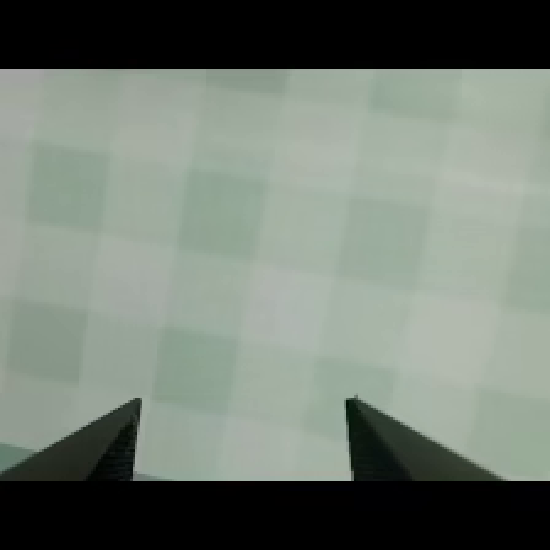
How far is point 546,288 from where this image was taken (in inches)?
10.43

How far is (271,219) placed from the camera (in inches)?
10.80

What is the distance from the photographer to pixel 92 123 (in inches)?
10.95

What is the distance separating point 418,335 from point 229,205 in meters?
0.112

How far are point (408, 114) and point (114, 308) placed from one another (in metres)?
0.171

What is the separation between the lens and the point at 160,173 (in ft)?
0.910

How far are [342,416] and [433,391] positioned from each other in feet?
0.149

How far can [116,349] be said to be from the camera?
289mm

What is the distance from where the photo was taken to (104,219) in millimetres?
283

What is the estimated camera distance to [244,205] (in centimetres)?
27.5

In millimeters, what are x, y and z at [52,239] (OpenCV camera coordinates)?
(-95, -34, 287)

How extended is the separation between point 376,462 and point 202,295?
0.140 m

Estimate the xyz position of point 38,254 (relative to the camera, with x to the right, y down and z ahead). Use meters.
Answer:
(-0.103, -0.027, 0.288)

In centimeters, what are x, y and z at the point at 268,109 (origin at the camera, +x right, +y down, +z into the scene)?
(1.4, -9.4, 26.9)

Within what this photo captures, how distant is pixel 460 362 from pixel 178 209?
0.156 metres

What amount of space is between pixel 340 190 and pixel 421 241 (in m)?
0.046

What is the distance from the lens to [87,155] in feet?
0.919

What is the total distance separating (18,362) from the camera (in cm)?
29.6
